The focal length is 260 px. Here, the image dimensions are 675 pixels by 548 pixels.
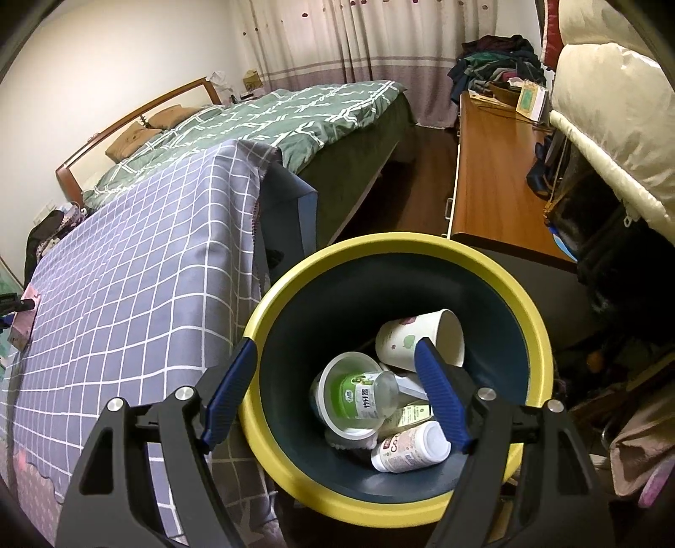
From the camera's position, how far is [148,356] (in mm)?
133

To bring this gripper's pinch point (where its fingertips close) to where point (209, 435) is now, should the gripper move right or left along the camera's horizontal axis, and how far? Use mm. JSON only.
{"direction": "left", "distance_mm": 37}

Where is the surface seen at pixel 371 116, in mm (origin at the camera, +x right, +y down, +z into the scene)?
(172, -744, 1038)

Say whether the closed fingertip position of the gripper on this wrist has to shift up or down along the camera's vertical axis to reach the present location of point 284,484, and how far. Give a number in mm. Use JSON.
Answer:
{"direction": "down", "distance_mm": 84}

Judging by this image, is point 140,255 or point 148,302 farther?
point 140,255

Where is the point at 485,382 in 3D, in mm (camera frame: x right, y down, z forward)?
(145, 103, 205)

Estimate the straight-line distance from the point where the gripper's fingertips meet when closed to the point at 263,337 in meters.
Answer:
0.088

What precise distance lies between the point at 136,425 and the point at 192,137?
1.896m

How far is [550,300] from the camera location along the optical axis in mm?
377

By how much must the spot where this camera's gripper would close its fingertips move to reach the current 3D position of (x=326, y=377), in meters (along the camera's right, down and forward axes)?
(-0.010, 0.064, 0.115)

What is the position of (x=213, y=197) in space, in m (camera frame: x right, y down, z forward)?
(-0.123, -0.080, 0.234)

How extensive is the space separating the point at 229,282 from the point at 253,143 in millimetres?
255

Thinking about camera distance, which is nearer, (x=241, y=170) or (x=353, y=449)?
(x=353, y=449)

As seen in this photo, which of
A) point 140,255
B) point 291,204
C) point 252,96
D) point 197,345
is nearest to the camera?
point 197,345

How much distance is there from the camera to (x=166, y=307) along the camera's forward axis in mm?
158

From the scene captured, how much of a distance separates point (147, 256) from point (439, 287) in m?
0.290

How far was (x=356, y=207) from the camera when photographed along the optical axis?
1110mm

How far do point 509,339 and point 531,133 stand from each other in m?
1.038

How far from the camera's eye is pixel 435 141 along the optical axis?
6.643 ft

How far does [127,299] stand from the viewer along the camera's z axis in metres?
0.173

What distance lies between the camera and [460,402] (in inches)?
2.72

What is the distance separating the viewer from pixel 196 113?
1.814 meters

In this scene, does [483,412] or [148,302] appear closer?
[483,412]

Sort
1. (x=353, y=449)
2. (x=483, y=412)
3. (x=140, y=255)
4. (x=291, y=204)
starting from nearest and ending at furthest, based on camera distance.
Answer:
(x=483, y=412), (x=140, y=255), (x=353, y=449), (x=291, y=204)

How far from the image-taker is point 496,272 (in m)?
0.186

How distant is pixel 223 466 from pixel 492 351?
0.230 meters

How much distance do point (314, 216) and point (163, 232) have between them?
1.037 ft
